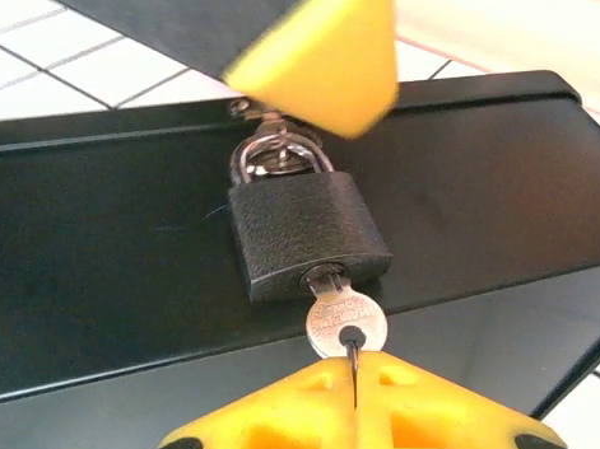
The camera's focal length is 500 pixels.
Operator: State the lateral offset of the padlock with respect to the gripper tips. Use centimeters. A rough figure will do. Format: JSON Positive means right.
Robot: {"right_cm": -1}
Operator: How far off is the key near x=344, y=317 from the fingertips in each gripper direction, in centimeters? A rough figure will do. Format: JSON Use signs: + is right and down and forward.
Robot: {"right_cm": 0, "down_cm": 0, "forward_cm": 2}
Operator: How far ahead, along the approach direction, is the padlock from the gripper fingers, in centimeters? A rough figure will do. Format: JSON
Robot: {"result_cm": 3}
